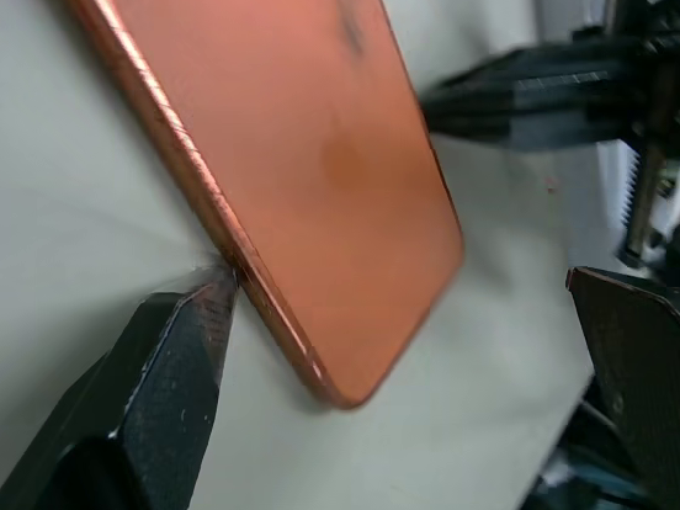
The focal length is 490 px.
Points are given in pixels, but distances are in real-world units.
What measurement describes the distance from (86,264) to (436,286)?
0.096 meters

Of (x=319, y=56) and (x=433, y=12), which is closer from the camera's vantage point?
(x=319, y=56)

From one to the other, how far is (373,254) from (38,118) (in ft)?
0.252

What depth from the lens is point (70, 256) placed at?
0.085 metres

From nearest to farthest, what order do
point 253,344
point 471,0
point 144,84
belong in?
1. point 144,84
2. point 253,344
3. point 471,0

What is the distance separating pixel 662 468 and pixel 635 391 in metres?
0.012

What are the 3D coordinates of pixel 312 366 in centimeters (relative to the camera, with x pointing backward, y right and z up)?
(-11.2, -0.6, -2.6)

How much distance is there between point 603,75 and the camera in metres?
0.138

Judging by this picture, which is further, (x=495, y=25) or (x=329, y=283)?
(x=495, y=25)

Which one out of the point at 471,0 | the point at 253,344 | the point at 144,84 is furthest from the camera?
the point at 471,0

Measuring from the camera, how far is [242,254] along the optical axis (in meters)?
0.098

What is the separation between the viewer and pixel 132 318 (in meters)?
0.070

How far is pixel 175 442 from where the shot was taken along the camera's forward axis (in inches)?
2.70

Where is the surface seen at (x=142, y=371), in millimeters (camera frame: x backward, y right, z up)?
(-62, -25, -15)

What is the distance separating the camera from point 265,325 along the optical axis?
112 millimetres

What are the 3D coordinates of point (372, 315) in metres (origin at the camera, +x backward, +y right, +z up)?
(-0.125, 0.008, -0.016)

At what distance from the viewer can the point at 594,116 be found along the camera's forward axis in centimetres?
14.3

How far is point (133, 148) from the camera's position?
0.089 m

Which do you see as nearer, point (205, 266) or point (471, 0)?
point (205, 266)

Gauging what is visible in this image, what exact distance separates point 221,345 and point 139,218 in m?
0.029

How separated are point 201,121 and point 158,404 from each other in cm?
5.0

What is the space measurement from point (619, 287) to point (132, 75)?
0.089 meters

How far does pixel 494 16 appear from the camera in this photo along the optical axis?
0.182m
